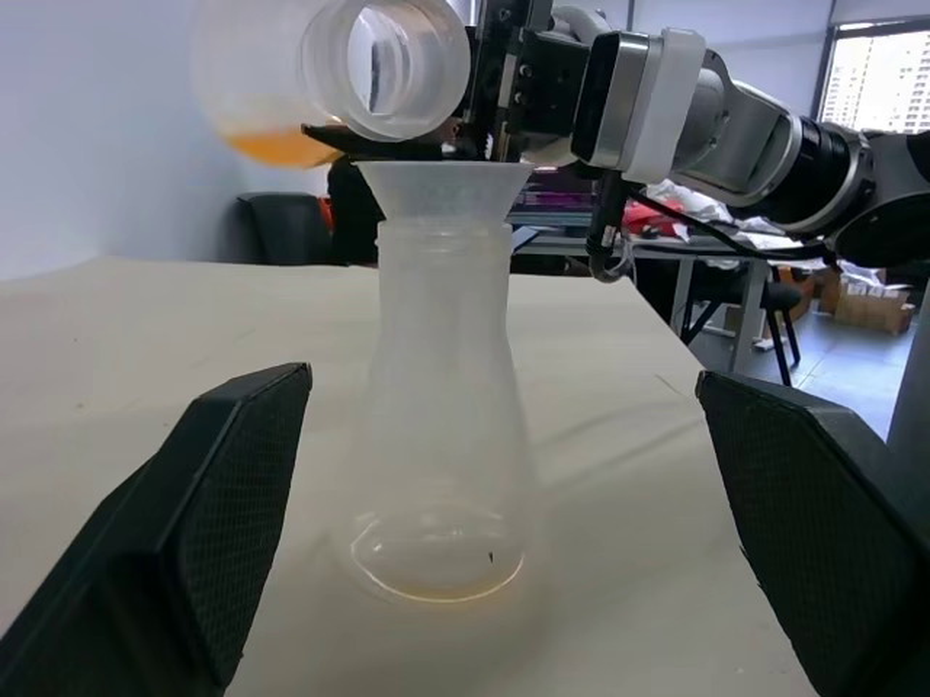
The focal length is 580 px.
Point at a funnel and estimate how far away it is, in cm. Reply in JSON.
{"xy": [475, 192], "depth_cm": 16.0}
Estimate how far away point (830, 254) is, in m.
0.322
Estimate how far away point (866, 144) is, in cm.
29.3
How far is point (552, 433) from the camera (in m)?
0.324
